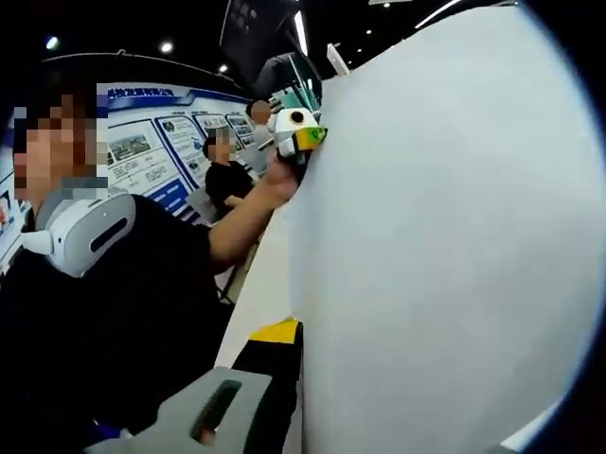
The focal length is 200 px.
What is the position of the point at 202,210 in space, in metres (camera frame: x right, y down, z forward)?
(-0.931, -0.183, 1.692)

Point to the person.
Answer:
[104, 283]

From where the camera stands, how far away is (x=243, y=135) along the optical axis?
3.47m

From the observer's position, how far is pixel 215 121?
8.680 ft

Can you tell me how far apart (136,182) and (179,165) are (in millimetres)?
607

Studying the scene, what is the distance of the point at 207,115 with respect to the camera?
2.48 metres

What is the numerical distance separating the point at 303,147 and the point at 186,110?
2.81m

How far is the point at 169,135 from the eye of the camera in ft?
5.36

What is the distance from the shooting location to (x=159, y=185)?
4.514ft

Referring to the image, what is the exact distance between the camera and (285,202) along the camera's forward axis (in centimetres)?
37.1

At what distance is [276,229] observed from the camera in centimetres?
29.4

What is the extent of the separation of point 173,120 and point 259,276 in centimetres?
250.4

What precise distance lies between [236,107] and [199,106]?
1553 mm

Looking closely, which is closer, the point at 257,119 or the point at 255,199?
the point at 255,199

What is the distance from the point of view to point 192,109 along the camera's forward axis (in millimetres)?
2153

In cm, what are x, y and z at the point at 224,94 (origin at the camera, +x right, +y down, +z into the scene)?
(-164.8, -291.0, 330.3)

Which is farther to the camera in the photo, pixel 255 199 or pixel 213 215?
pixel 213 215
